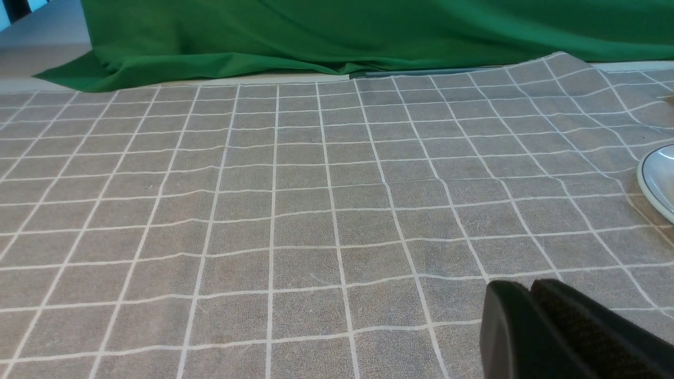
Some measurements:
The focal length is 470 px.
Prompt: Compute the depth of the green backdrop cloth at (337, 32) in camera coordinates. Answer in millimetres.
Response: Approximately 599 mm.

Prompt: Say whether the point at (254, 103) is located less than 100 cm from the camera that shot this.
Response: Yes.

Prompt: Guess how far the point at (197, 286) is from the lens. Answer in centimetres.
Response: Approximately 32.0 cm.

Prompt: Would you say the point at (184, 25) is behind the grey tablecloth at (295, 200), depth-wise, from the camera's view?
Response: Yes.

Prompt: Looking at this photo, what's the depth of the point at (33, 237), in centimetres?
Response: Approximately 36.5 cm.

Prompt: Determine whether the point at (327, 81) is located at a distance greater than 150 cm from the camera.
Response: No.

